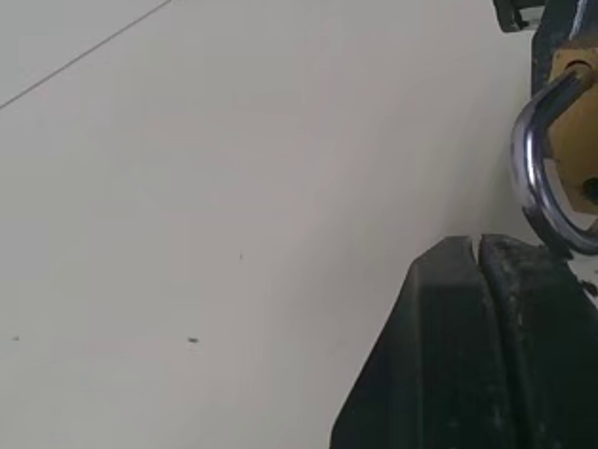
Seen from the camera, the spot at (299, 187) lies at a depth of 27.0 centimetres.
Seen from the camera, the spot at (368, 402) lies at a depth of 6.8 centimetres.
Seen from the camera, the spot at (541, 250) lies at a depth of 8.8 centimetres.
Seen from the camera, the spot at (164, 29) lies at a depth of 36.6 centimetres.
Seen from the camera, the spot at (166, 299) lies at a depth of 23.0 centimetres.
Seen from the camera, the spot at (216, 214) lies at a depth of 26.0 centimetres.
